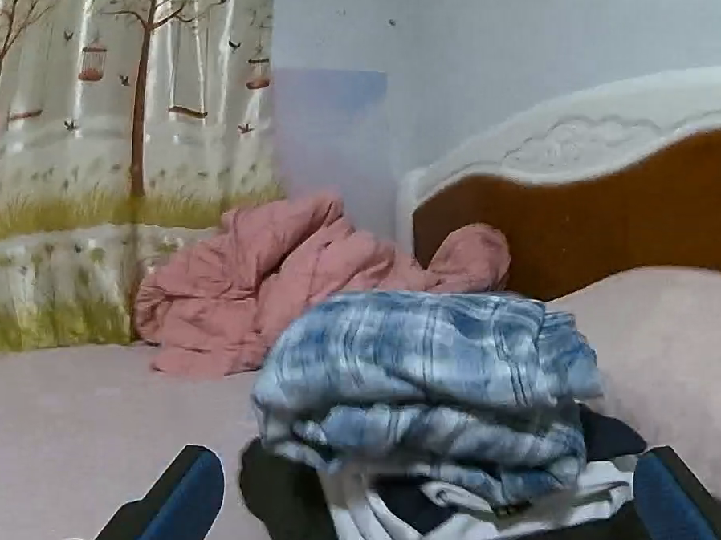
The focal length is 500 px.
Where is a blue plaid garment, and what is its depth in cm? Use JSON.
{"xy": [462, 389], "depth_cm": 28.1}
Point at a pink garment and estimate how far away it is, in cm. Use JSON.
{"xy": [217, 306], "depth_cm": 104.1}
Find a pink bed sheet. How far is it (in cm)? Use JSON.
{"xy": [17, 454], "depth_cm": 47.3}
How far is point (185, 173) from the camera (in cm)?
124.7
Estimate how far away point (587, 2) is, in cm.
93.2
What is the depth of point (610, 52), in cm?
90.6
